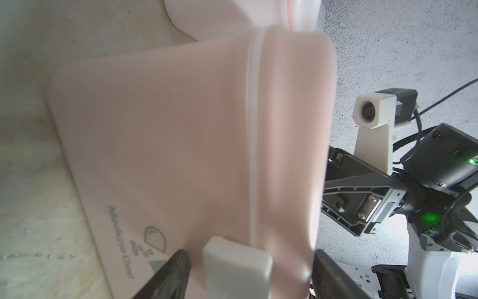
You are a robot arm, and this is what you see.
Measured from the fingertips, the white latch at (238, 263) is 2.7 cm away.
